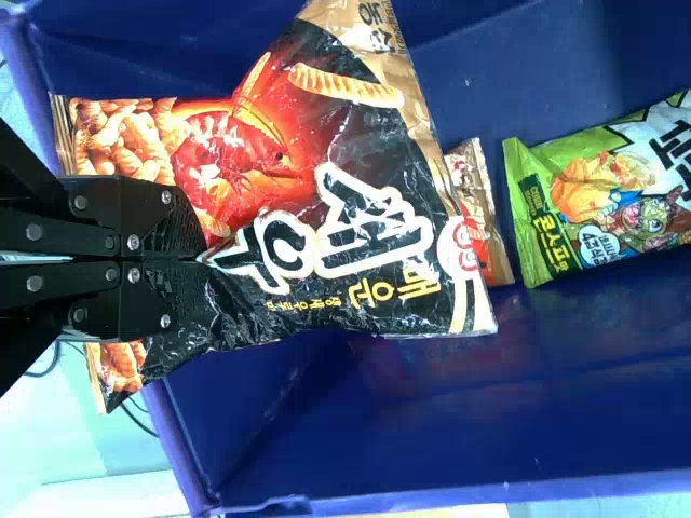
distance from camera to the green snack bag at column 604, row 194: 22.8 centimetres.
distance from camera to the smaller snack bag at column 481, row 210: 25.7 centimetres.
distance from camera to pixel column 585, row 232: 23.4 centimetres.
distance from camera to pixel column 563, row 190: 23.8 centimetres.
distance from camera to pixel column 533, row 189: 24.6 centimetres.
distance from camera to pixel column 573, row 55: 23.8 centimetres.
